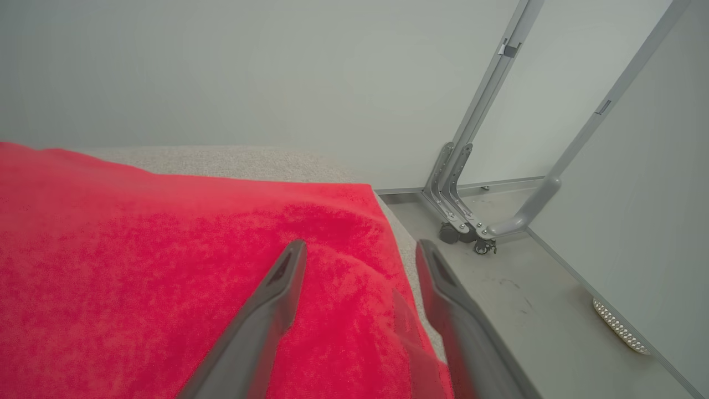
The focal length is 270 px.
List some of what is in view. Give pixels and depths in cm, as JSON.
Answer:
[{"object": "smooth grey floor", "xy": [532, 316], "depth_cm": 61.8}]

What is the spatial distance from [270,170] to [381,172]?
1.805 feet

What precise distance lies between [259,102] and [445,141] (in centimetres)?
51.7

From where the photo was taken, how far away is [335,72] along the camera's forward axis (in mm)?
549

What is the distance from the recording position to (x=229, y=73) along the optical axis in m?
0.48

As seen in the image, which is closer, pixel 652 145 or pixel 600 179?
pixel 652 145

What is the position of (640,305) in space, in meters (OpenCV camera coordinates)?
(0.606, 0.177, 0.544)

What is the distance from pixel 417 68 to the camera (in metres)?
0.61

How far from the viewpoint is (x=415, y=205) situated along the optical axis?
857 mm

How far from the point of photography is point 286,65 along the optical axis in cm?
50.6

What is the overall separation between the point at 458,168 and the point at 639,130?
405 millimetres

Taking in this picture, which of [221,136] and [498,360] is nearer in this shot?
[498,360]

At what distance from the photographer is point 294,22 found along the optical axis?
0.47 m

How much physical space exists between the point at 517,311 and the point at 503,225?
0.24 meters

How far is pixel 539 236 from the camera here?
2.418ft

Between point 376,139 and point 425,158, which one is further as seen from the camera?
point 425,158

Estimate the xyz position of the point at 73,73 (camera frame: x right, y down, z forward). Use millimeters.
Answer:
(-426, -226, 397)

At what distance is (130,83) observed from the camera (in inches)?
17.08
